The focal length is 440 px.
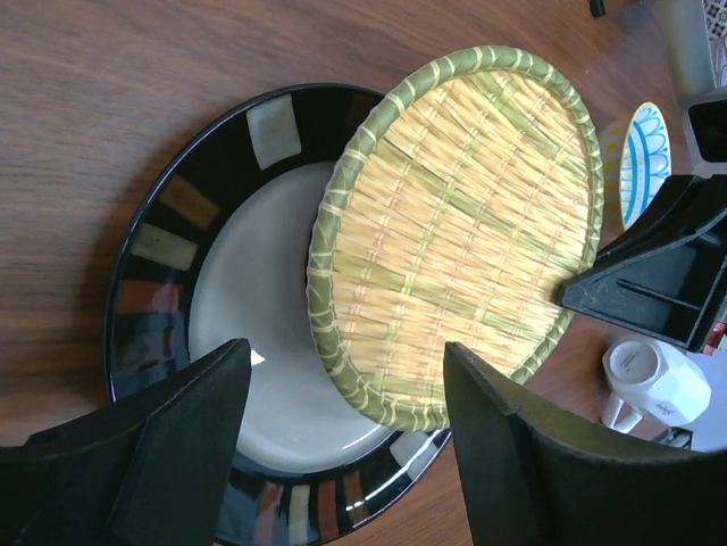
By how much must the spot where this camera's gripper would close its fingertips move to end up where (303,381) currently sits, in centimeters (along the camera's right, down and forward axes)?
(-2.5, 2.8, 7.3)

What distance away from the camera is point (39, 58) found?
0.493ft

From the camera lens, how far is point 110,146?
166mm

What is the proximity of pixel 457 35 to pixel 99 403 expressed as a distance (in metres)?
0.285

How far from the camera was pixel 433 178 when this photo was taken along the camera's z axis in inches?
7.39

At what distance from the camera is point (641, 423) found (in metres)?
0.605

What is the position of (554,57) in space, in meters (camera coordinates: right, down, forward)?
(0.152, -0.181, 0.363)

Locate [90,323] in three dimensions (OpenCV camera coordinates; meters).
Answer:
(-0.107, 0.018, 0.167)

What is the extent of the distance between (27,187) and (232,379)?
0.101m

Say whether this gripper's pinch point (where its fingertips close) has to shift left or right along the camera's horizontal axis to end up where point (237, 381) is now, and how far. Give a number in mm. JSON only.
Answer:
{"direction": "left", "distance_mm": 33}

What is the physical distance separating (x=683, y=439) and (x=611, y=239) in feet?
1.959

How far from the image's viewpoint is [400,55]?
25.5 centimetres

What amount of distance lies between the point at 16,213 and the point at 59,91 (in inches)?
1.78

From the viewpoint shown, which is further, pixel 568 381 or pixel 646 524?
pixel 568 381

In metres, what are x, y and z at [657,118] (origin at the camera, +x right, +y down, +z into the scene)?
(0.252, -0.139, 0.386)

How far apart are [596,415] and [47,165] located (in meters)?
0.543

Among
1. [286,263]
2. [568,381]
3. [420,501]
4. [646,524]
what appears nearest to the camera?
[646,524]

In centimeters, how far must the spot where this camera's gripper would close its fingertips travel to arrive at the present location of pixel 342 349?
2.7

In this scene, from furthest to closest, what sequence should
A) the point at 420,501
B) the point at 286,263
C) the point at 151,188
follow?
1. the point at 420,501
2. the point at 286,263
3. the point at 151,188

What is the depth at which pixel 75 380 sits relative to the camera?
166mm

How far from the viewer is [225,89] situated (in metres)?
0.192

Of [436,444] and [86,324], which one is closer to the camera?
[86,324]

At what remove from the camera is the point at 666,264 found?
251mm

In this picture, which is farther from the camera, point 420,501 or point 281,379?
point 420,501

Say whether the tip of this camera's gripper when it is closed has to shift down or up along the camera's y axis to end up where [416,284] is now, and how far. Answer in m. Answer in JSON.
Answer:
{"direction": "up", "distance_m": 0.021}

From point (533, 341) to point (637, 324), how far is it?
0.211 ft

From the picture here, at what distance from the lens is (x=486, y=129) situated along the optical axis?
0.634 ft
